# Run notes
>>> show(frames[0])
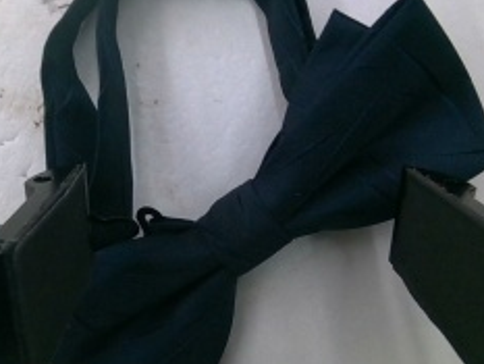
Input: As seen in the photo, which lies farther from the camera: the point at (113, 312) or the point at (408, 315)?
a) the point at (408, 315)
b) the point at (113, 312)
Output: a) the point at (408, 315)
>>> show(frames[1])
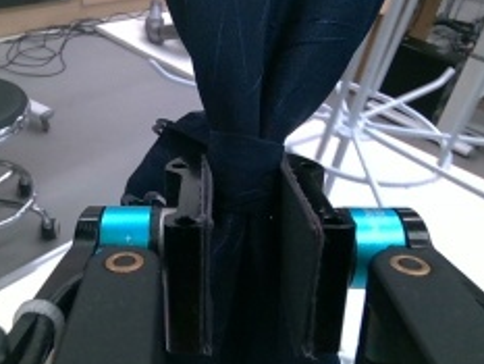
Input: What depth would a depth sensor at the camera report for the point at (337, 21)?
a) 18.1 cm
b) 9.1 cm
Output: b) 9.1 cm
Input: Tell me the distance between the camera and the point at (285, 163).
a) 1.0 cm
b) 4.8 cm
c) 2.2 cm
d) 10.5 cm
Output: d) 10.5 cm
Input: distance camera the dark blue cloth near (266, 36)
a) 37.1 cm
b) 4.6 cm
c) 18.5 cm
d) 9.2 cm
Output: d) 9.2 cm
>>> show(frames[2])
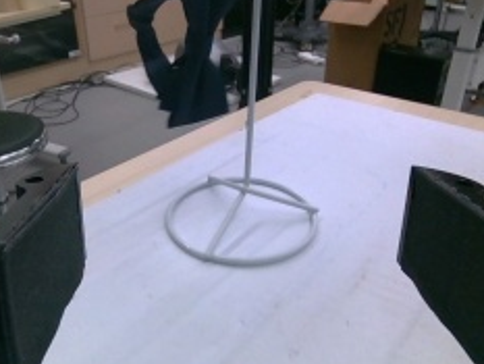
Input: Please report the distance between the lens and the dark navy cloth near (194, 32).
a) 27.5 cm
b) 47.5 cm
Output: a) 27.5 cm
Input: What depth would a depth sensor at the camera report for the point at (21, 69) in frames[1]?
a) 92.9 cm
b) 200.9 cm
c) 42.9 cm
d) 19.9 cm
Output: b) 200.9 cm
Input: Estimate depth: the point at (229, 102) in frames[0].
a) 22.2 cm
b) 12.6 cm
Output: b) 12.6 cm
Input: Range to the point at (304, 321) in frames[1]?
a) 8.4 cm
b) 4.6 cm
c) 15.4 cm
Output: a) 8.4 cm
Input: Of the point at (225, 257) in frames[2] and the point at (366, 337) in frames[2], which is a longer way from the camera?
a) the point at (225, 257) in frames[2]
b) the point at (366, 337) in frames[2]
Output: a) the point at (225, 257) in frames[2]
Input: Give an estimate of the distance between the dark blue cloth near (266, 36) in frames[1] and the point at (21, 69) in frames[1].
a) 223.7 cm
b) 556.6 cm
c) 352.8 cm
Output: a) 223.7 cm
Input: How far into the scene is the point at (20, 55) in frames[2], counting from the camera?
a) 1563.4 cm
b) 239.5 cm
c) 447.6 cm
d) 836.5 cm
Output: b) 239.5 cm
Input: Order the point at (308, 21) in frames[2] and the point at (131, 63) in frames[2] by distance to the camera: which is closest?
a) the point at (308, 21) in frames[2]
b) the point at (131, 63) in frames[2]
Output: b) the point at (131, 63) in frames[2]
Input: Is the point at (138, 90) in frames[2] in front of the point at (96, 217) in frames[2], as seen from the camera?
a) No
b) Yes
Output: a) No
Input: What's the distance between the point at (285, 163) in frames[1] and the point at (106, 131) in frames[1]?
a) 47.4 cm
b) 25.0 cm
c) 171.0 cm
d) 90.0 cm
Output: c) 171.0 cm
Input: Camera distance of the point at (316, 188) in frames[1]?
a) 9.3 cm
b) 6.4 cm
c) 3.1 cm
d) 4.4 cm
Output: a) 9.3 cm
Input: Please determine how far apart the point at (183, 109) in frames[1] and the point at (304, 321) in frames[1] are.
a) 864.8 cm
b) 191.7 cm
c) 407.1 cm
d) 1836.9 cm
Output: b) 191.7 cm
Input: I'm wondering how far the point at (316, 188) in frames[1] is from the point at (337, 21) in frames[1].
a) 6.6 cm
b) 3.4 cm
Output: b) 3.4 cm
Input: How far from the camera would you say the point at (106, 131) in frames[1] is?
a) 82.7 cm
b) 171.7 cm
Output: b) 171.7 cm
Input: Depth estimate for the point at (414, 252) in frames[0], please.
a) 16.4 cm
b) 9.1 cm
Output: b) 9.1 cm
